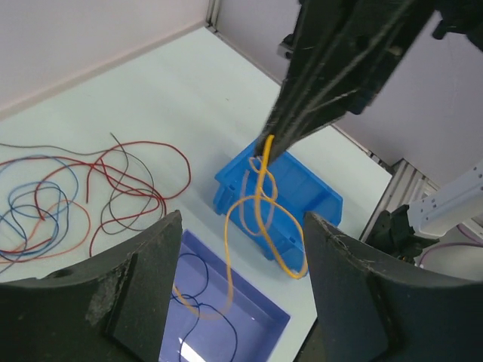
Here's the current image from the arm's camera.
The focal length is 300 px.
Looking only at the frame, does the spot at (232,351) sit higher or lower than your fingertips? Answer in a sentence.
The spot at (232,351) is lower in the frame.
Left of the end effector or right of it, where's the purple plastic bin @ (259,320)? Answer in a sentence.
To bring the tool in line with the purple plastic bin, nudge it right.
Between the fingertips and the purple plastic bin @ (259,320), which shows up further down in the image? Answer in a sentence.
The purple plastic bin @ (259,320) is further down in the image.
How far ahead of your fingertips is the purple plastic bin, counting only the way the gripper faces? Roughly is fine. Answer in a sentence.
The forward distance from the fingertips along the approach axis to the purple plastic bin is 6 centimetres.
